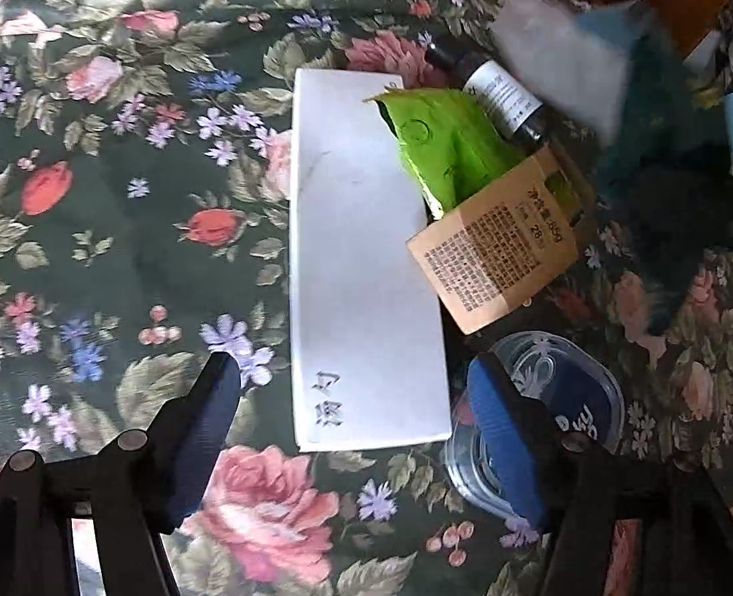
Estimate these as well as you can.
**Question:** Given 31 cm, is the surface at (358, 461) nearer the camera than that?
**Answer:** Yes.

**Question:** I'm trying to tell which is farther from the camera, the surface at (394, 38) or the surface at (270, 124).
**Answer:** The surface at (394, 38).

**Question:** Estimate depth: the surface at (208, 52).
**Answer:** 17.4 cm.

**Question:** I'm wondering how far the surface at (394, 38) is from the surface at (270, 124).
**Answer:** 9.5 cm.

**Question:** Can you tell how far the surface at (40, 55) is from the camera?
**Answer:** 14.1 cm.

